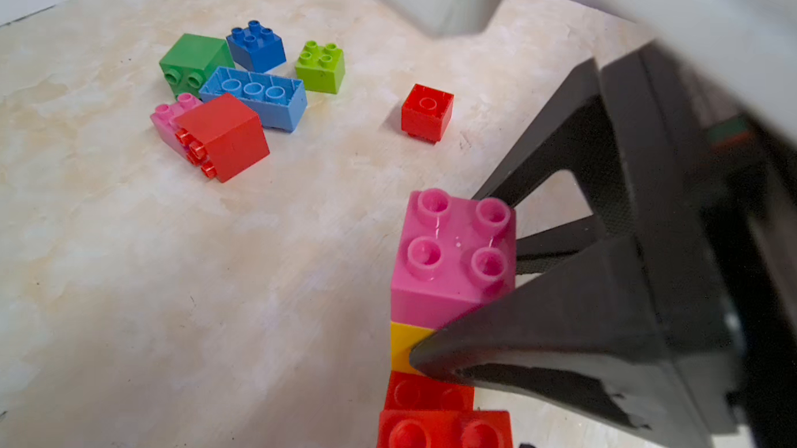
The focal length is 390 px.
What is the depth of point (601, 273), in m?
0.071
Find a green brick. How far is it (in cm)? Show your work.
Pixel: (197, 56)
Endpoints: (169, 83), (222, 39)
Size in the image = √((222 - 169)² + (83 - 39)²) = 69 px
Physical size ≈ 5.0 cm
Distance = focal length × physical size / size in the image = 390 × 5.0 / 69 = 28.3 cm
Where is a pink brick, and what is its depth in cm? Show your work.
Pixel: (454, 259)
Endpoints: (446, 323), (466, 199)
Size in the image = √((466 - 446)² + (323 - 199)²) = 126 px
Physical size ≈ 3.4 cm
Distance = focal length × physical size / size in the image = 390 × 3.4 / 126 = 10.5 cm
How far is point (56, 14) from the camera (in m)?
0.340
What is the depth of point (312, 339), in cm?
20.6
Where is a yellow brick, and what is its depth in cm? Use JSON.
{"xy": [408, 336], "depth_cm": 11.1}
